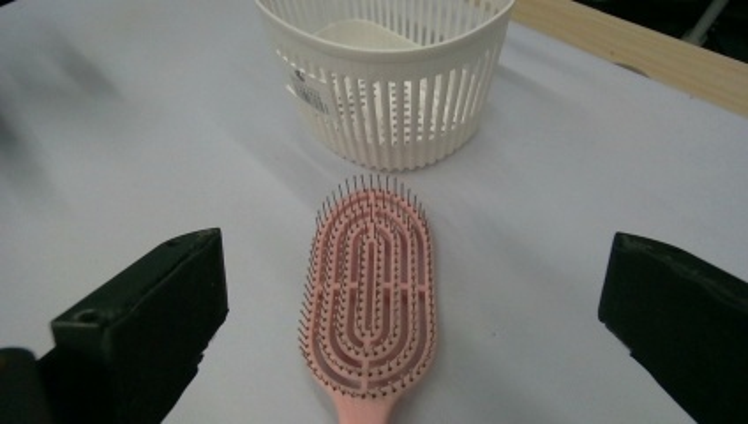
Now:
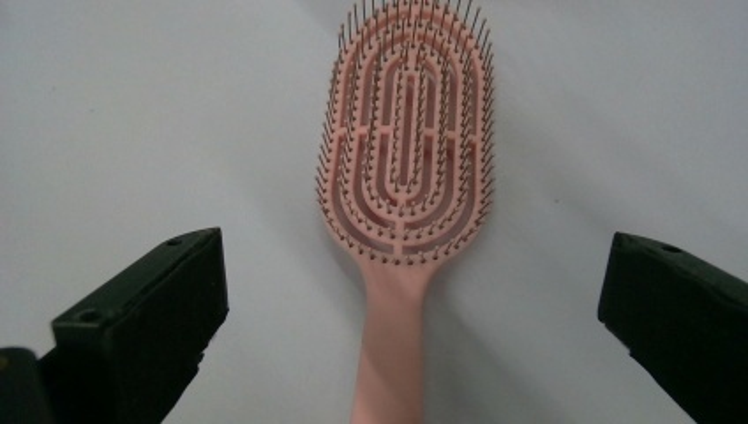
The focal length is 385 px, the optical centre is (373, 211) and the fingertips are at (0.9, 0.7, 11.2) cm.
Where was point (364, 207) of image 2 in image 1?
[337, 350]
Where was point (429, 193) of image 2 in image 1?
[388, 335]
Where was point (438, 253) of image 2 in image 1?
[396, 386]
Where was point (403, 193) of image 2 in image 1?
[367, 336]
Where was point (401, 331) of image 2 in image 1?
out of view
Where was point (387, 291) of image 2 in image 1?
[356, 421]
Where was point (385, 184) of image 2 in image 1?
[354, 330]
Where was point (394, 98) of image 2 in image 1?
[359, 260]
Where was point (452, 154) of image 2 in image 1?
[406, 302]
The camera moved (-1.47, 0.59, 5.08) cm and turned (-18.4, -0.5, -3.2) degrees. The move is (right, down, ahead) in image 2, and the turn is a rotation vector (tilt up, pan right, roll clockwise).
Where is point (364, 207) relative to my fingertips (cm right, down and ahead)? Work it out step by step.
Match in image 1: (337, 350)
Lens distortion: small
With the camera's turn undone = (337, 350) rotated by (18.4, 0.5, 3.2) degrees = (339, 219)
Disparity in x = 339 - 364 = -25 px
Pixels from centre = 339 - 373 = -34 px
Depth = (focal length * move right - pixels from centre * move ahead) / disparity = (385 * (-1.47) - (-34) * 5.08) / (-25) = (-565.95 - (-172.72)) / (-25) = -393.23 / (-25) = 15.7 cm
Right of the camera = (x - centre x) * depth / focal length = (364 - 373) * 15.7 / 385 = -0.4 cm
Down from the camera = (y - centre y) * depth / focal length = (207 - 211) * 15.7 / 385 = -0.2 cm
From the fingertips = (right, down, depth) - fingertips = (-0.4, -0.2, 15.7) - (0.9, 0.7, 11.2) = (-1.3, -0.9, 4.5) cm
Would the fingertips close on that exact spot? no
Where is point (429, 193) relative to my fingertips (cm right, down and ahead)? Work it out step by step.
Match in image 1: (388, 335)
Lens distortion: small
With the camera's turn undone = (388, 335) rotated by (18.4, 0.5, 3.2) degrees = (387, 208)
Disparity in x = 387 - 429 = -42 px
Pixels from centre = 387 - 373 = 14 px
Depth = (focal length * move right - pixels from centre * move ahead) / disparity = (385 * (-1.47) - 14 * 5.08) / (-42) = (-565.95 - 71.12) / (-42) = -637.07 / (-42) = 15.2 cm
Right of the camera = (x - centre x) * depth / focal length = (429 - 373) * 15.2 / 385 = 2.2 cm
Down from the camera = (y - centre y) * depth / focal length = (193 - 211) * 15.2 / 385 = -0.7 cm
From the fingertips = (right, down, depth) - fingertips = (2.2, -0.7, 15.2) - (0.9, 0.7, 11.2) = (1.3, -1.4, 4.0) cm
Would the fingertips close on that exact spot? no
